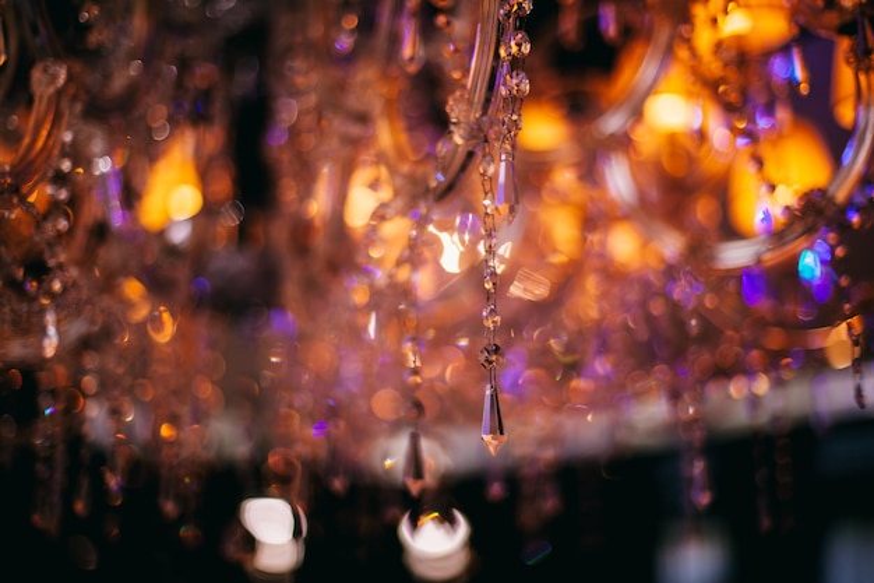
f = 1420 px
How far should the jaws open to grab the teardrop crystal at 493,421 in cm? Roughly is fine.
1cm
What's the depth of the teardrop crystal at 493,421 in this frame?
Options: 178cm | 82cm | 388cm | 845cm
82cm
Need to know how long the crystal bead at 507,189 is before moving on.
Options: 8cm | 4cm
4cm
